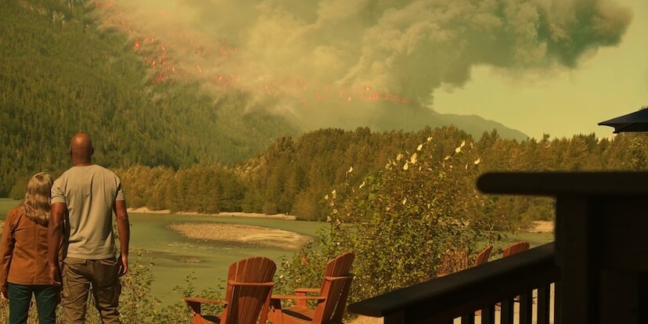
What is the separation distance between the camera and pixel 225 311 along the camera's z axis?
25.5 feet

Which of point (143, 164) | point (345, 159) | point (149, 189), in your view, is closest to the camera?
point (345, 159)

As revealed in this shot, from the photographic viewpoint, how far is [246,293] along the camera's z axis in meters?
7.80

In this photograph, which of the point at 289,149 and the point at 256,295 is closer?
the point at 256,295

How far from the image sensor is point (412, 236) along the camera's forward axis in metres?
11.5

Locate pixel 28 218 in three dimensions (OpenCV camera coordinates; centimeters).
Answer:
(-206, 39, 589)

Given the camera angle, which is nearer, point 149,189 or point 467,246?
point 467,246

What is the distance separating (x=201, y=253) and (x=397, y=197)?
29985 mm

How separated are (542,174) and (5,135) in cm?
7876

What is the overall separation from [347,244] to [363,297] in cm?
77

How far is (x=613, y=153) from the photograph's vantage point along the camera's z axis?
39.4 meters

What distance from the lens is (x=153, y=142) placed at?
77.7m

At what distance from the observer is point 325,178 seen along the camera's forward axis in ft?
123

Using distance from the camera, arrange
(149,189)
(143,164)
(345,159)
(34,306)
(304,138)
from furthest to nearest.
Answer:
(143,164) > (149,189) > (304,138) > (345,159) > (34,306)

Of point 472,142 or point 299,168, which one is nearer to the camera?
point 472,142

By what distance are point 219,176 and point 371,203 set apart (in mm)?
42234

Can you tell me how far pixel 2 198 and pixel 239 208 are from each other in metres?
30.9

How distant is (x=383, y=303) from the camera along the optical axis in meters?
2.30

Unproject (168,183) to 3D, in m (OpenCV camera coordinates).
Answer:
(-10.42, 1.44, 56.95)

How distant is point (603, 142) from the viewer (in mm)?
41745

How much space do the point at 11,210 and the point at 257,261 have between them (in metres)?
2.42

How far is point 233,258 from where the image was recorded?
37.5m

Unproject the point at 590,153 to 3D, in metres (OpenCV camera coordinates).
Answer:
(12.92, -0.43, 41.47)
